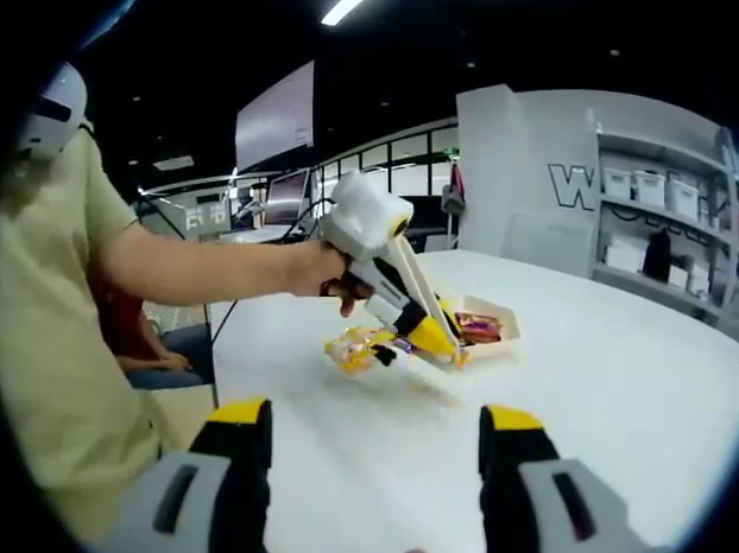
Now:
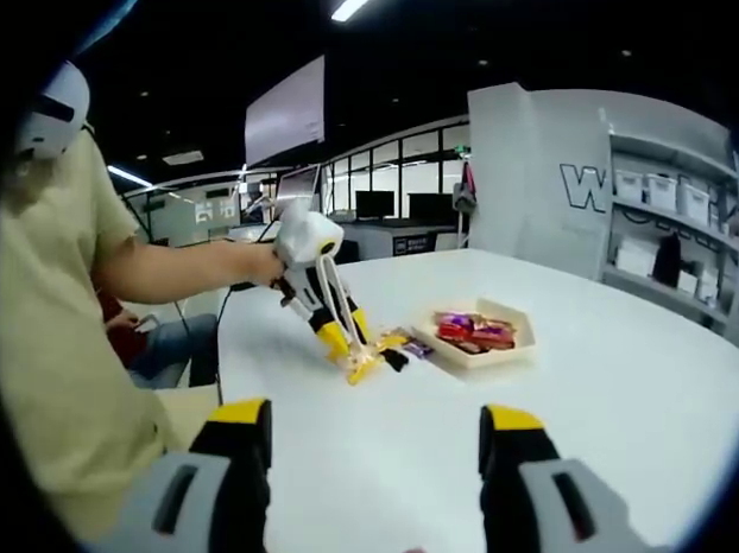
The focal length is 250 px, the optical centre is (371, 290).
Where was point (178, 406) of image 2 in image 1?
[174, 406]
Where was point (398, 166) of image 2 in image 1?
[387, 169]
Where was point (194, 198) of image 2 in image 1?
[184, 204]
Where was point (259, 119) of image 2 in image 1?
[250, 124]
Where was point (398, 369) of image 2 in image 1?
[387, 364]
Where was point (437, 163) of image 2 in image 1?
[426, 165]
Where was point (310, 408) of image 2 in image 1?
[303, 402]
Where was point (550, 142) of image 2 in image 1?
[538, 143]
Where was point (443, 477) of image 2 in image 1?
[433, 465]
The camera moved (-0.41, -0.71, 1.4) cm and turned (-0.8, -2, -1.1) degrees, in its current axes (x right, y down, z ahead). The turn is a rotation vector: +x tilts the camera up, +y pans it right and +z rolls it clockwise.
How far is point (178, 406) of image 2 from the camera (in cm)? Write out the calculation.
In image 1: (174, 406)
Lens distortion: too large to triangulate
Estimated depth ≈ 26.1 cm
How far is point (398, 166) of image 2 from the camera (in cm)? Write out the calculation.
In image 1: (387, 169)
Lens distortion: too large to triangulate
Estimated depth ≈ 412.4 cm
